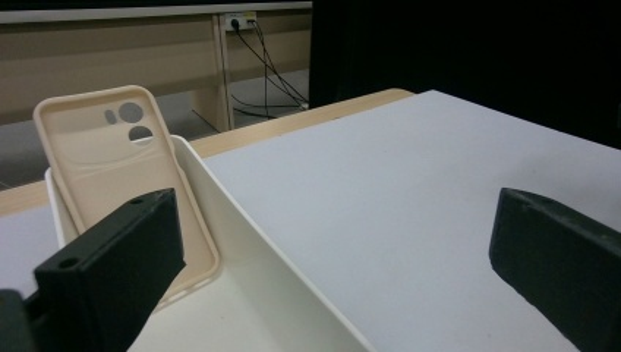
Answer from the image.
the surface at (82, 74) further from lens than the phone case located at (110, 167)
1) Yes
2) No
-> 1)
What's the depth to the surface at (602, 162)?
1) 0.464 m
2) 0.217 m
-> 1)
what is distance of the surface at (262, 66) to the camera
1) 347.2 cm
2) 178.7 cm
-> 2)
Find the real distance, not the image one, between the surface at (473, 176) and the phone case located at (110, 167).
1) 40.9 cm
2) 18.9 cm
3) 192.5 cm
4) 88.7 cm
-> 1)
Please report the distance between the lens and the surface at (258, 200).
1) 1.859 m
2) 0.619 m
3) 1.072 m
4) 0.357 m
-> 4)
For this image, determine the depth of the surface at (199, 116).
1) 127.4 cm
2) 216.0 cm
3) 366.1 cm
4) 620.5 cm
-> 2)
